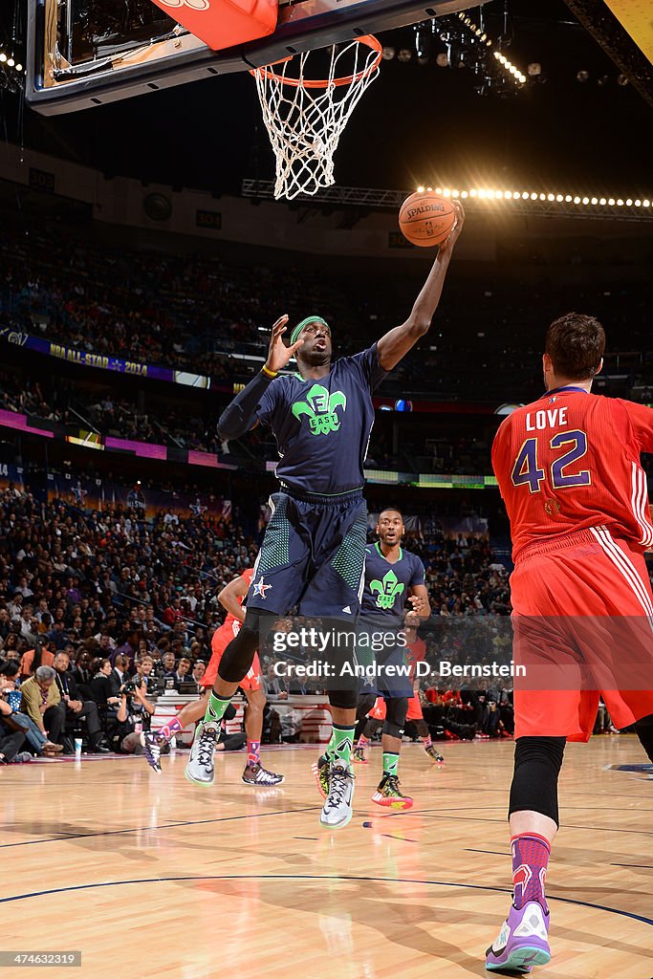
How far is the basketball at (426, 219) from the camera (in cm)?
512.5
